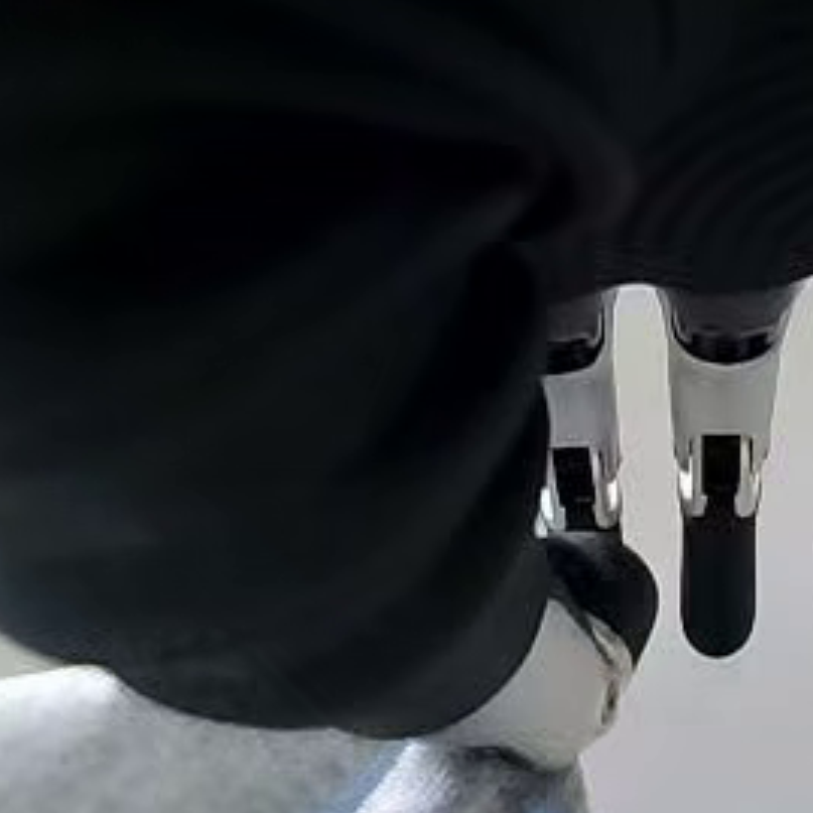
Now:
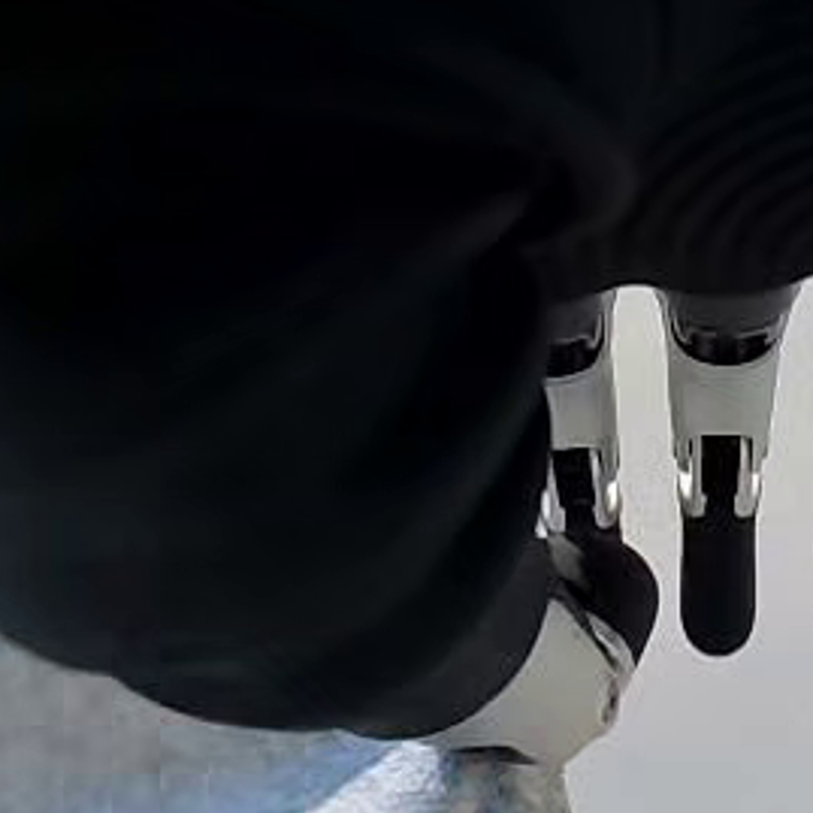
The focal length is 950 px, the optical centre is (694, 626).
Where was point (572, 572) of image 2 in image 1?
on the gripper
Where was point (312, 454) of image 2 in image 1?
on the gripper
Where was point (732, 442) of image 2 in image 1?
on the gripper
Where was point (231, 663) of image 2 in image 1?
on the gripper
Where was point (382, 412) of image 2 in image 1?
on the gripper
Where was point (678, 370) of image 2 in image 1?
on the gripper
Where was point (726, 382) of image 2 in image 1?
on the gripper
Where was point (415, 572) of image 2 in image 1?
on the gripper
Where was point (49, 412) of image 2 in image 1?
on the gripper
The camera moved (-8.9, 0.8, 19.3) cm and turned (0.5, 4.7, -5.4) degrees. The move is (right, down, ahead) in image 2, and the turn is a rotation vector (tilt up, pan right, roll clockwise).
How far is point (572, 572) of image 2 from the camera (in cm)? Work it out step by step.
In image 1: it moves with the camera, so can't triangulate
Estimated depth ≈ 14.7 cm
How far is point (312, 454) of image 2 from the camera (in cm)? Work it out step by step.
In image 1: it moves with the camera, so can't triangulate
Estimated depth ≈ 5.8 cm
